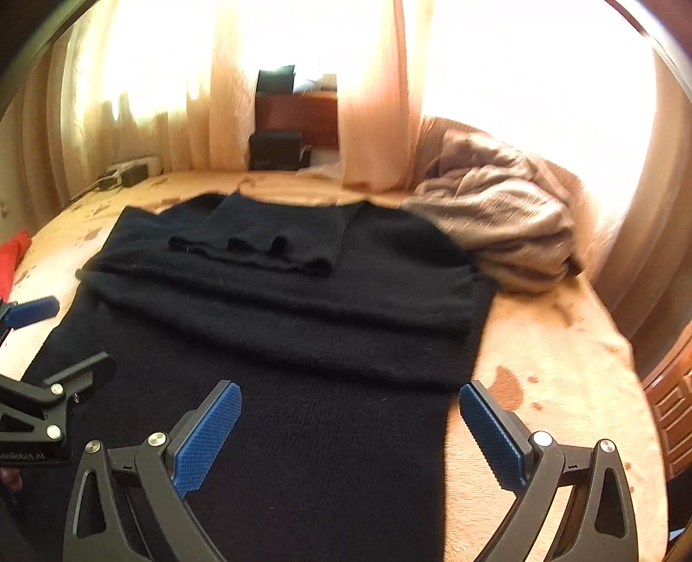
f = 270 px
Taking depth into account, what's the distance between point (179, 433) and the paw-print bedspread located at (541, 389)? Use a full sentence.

The distance separating point (179, 433) and the paw-print bedspread located at (541, 389) is roughly 0.242m.

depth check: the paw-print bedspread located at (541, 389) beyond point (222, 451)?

Yes

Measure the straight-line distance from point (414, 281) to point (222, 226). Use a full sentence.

A string stretched from point (414, 281) to point (222, 226) would measure 0.196m.

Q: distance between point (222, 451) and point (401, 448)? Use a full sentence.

Between point (222, 451) and point (401, 448), the distance is 0.097m.

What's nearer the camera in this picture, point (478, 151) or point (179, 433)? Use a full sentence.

Between point (478, 151) and point (179, 433), the one more in the foreground is point (179, 433).

